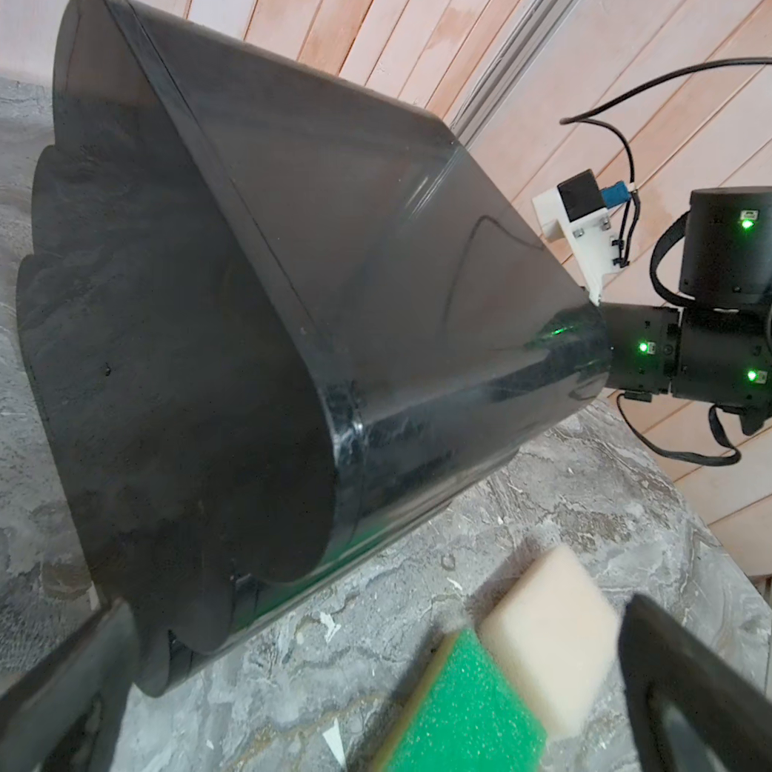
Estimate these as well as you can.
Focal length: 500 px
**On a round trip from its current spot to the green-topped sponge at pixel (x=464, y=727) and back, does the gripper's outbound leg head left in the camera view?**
No.

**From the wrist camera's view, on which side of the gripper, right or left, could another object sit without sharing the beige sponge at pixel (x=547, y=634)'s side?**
Left.

